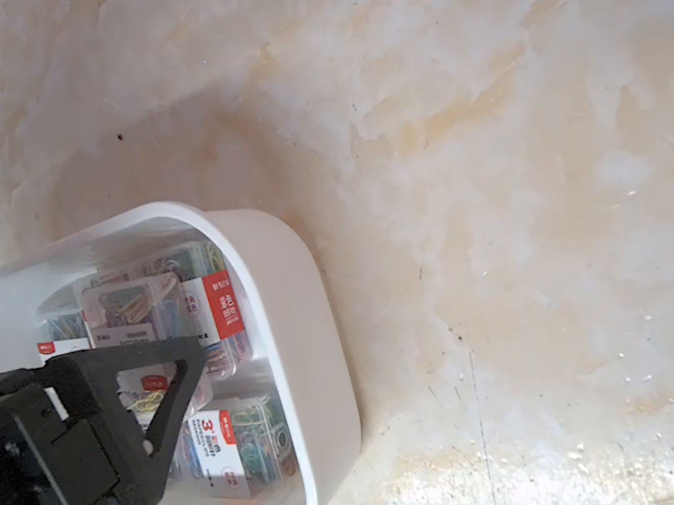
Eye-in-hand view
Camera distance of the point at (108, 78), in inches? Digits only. 13.2
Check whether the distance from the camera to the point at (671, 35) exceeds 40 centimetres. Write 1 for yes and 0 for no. 0
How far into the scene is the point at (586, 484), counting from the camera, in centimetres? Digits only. 23.1
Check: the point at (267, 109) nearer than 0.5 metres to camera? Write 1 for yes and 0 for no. 1
